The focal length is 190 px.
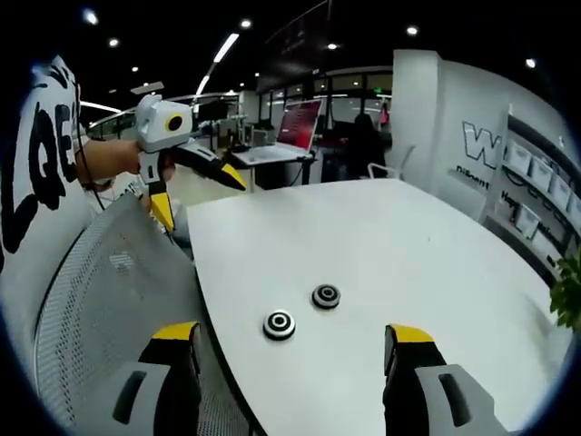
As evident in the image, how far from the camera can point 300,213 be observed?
0.523 m

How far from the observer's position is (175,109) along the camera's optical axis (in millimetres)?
185

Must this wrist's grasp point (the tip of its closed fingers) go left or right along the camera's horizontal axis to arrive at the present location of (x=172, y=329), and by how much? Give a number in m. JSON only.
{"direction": "left", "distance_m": 0.073}

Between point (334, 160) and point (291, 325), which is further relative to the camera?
point (334, 160)

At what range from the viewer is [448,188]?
1.638 metres

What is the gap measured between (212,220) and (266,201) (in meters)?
0.181

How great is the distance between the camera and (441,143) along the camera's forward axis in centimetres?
155.5

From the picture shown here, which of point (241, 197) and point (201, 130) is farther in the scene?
point (201, 130)

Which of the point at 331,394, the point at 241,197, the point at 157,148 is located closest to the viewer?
the point at 331,394

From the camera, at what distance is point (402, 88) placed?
171.1 centimetres

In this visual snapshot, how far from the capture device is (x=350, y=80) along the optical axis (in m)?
3.018

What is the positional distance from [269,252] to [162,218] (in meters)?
0.210

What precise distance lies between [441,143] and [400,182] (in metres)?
1.396

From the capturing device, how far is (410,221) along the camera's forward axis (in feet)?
1.817

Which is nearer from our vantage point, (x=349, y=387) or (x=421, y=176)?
(x=349, y=387)

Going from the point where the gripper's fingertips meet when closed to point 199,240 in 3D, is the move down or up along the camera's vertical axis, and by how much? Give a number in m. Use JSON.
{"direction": "up", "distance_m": 0.041}

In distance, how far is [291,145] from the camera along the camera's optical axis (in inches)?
31.15

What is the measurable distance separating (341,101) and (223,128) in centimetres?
267.2

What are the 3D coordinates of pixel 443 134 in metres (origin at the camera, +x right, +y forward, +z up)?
(1.739, 1.499, 1.110)

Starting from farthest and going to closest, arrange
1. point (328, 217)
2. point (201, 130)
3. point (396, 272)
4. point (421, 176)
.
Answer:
point (201, 130)
point (421, 176)
point (328, 217)
point (396, 272)

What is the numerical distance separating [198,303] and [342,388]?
9.30 inches

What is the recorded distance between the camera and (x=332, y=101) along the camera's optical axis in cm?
362.5

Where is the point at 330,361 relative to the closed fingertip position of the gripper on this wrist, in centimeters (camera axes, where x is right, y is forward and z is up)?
(4.3, 7.0, -10.1)

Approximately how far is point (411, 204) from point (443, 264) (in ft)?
1.314

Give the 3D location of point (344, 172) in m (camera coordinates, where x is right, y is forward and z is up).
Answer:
(0.669, 2.345, 0.761)

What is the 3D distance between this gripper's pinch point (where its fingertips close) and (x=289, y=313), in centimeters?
12.4

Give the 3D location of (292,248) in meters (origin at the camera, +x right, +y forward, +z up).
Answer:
(0.000, 0.388, -0.035)
